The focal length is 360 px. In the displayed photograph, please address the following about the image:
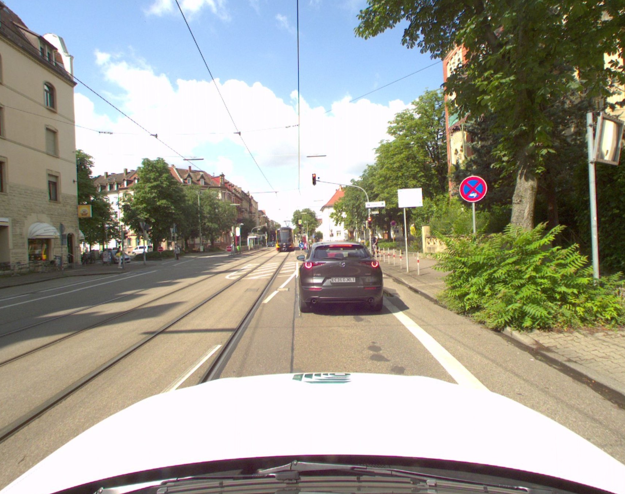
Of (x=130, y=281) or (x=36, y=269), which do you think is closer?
(x=130, y=281)

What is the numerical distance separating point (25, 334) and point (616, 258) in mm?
12657

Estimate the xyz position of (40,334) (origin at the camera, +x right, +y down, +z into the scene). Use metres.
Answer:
(-5.04, 1.59, 6.73)

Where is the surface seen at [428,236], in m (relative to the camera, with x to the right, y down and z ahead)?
(6.99, -0.63, 21.34)

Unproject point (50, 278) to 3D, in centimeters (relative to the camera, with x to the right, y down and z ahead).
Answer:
(-1495, 175, 2059)

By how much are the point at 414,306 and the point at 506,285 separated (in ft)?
7.68

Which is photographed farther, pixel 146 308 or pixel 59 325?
pixel 146 308

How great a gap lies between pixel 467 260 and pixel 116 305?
873cm

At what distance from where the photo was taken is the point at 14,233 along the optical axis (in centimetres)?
2311

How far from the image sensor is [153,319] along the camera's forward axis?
295 inches

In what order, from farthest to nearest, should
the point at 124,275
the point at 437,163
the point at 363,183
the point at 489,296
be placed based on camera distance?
the point at 363,183 > the point at 437,163 > the point at 124,275 > the point at 489,296

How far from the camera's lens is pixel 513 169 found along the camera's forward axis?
278 inches

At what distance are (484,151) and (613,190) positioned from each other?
3.81 metres

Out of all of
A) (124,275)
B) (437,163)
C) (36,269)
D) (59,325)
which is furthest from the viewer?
(437,163)

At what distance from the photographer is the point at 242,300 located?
9.27 meters

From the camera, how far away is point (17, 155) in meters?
23.7

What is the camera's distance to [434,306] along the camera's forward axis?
837 centimetres

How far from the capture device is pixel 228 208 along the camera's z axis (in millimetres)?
71064

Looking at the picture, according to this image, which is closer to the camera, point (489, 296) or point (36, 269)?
point (489, 296)

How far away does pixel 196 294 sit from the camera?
11.0 m

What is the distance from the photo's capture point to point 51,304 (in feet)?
36.0

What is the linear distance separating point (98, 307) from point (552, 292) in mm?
10378

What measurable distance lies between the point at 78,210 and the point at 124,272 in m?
8.77
